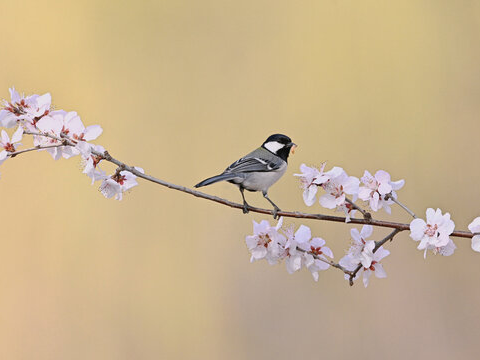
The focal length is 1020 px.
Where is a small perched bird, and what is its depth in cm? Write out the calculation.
Position in the image: (258, 168)
Edges: (197, 187), (295, 144)
Size in the image = √((295 - 197)² + (187 - 144)²) = 107 px
Real size ≈ 14.0 cm
Distance = focal length × real size / size in the image = 1020 × 14.0 / 107 = 133.5 cm
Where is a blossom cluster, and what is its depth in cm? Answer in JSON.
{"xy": [45, 138], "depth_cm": 100.4}
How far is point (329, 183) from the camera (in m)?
0.975
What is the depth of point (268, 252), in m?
1.025
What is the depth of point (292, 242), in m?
1.028
